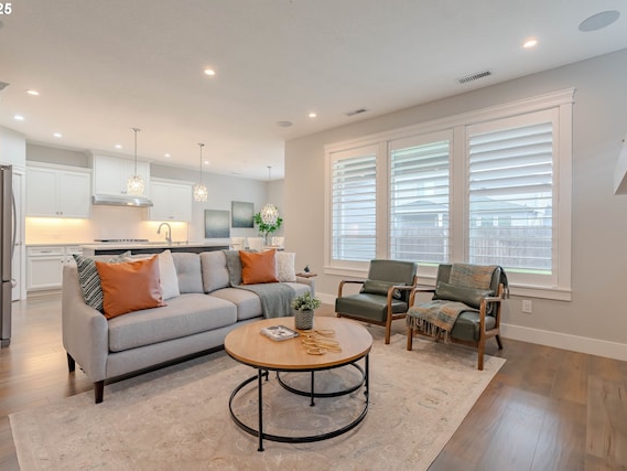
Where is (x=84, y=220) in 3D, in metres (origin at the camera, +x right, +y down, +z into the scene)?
(-4.90, -0.33, 6.88)

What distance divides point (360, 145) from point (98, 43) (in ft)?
11.3

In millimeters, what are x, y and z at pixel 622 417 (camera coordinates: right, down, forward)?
(2022, 1192, 2102)

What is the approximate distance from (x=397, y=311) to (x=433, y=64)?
2639 mm

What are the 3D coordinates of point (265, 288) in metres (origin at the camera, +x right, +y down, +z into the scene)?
(-0.55, 0.60, 3.63)

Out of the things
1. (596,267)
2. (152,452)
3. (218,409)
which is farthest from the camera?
(596,267)

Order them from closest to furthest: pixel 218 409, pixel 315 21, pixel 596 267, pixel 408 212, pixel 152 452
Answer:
pixel 152 452 → pixel 218 409 → pixel 315 21 → pixel 596 267 → pixel 408 212

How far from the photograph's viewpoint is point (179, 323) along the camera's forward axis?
267 centimetres

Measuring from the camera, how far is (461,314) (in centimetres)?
301

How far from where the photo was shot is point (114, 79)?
3.66m

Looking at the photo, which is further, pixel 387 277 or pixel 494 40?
pixel 387 277

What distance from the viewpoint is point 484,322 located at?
2853 mm

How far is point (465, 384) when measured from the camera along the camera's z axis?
8.36 feet

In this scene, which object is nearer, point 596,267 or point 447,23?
point 447,23

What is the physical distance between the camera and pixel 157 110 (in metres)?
4.57

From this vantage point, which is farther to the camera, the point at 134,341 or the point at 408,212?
the point at 408,212

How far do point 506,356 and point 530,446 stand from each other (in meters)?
1.46

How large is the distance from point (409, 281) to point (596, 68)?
287 cm

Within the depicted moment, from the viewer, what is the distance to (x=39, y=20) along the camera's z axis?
8.64ft

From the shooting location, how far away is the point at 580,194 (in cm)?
328

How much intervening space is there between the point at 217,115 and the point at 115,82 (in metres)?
1.35

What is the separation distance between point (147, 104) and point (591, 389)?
5616 mm

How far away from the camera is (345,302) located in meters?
3.77
